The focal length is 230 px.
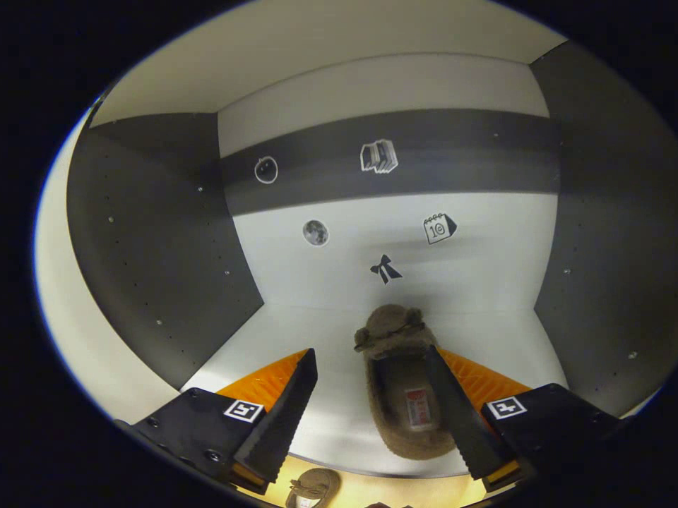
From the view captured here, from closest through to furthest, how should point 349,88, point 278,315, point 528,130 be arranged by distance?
point 528,130 < point 349,88 < point 278,315

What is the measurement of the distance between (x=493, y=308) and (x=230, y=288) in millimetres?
430

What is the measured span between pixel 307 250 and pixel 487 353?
11.83 inches

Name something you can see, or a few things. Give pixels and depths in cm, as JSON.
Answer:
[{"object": "black bow sticker", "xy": [385, 269], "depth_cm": 30.9}, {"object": "white shelf", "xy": [284, 339], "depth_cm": 32.4}]

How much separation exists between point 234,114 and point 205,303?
35.3 cm

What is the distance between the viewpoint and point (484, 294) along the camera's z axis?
0.874 ft

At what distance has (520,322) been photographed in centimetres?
22.7

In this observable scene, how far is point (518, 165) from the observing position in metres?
0.183

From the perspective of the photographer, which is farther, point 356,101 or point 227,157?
point 227,157

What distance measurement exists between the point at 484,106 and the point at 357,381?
401 millimetres

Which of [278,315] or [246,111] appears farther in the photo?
[278,315]

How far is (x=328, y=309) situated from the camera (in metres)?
0.382

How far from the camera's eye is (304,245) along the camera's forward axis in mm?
340

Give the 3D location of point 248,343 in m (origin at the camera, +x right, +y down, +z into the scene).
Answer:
(-0.153, 0.163, 0.321)

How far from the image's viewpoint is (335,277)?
0.347m

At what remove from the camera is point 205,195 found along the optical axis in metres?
0.311

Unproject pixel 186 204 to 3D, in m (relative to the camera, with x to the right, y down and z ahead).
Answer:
(-0.234, -0.085, 0.276)

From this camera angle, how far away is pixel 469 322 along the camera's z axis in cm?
26.7
